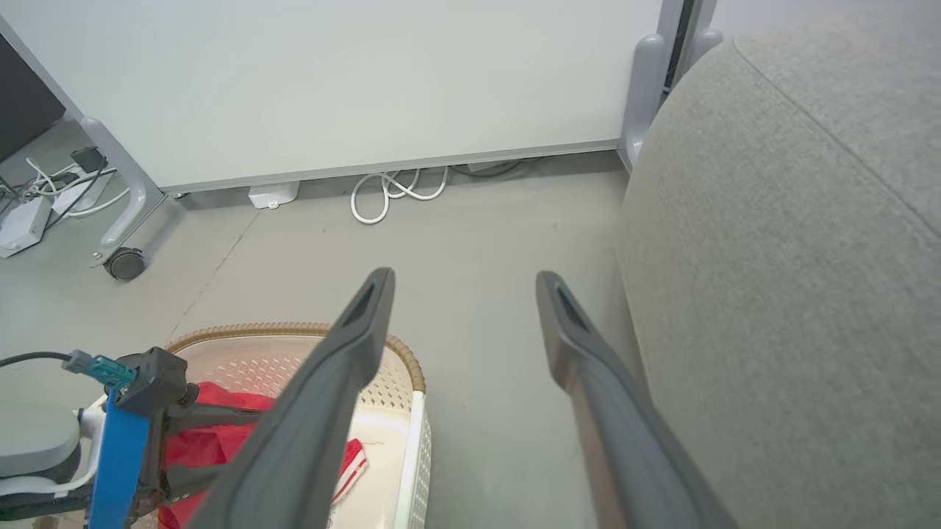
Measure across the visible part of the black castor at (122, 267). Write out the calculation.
Real size ≈ 6.7 cm
Edges: (112, 277), (140, 250)
Size in the image = sqrt((140 - 112)^2 + (277 - 250)^2) = 39 px
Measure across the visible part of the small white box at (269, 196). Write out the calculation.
Real size ≈ 9.8 cm
Edges: (250, 199), (297, 193)
Size in the image = sqrt((297 - 250)^2 + (199 - 193)^2) = 47 px
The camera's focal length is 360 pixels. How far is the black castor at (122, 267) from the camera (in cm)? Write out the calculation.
Depth = focal length * real size / size in the image = 360 * 6.7 / 39 = 61.8 cm
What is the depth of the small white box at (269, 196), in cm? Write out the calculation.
Depth = focal length * real size / size in the image = 360 * 9.8 / 47 = 75.1 cm
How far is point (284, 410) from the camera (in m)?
0.064
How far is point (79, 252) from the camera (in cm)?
75.7
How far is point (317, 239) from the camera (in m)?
0.668
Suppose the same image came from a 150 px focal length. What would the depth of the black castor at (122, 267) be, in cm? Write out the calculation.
Depth = focal length * real size / size in the image = 150 * 6.7 / 39 = 25.8 cm
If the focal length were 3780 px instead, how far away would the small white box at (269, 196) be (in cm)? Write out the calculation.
Depth = focal length * real size / size in the image = 3780 * 9.8 / 47 = 788.2 cm
